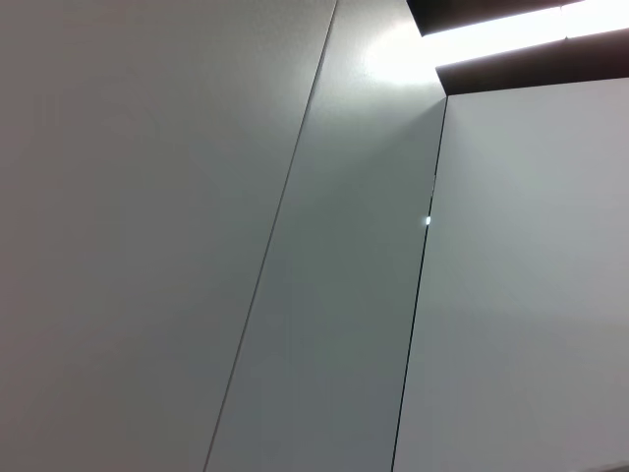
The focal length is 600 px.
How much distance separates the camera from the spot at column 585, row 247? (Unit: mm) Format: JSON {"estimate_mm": 868}
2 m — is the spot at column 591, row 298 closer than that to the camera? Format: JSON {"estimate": true}
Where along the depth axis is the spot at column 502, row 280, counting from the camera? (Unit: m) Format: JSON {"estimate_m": 0.899}
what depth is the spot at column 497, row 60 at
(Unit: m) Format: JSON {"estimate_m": 2.859}
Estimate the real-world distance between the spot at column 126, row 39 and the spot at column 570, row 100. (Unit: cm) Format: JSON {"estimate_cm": 79.8}
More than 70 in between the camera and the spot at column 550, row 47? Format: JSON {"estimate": true}
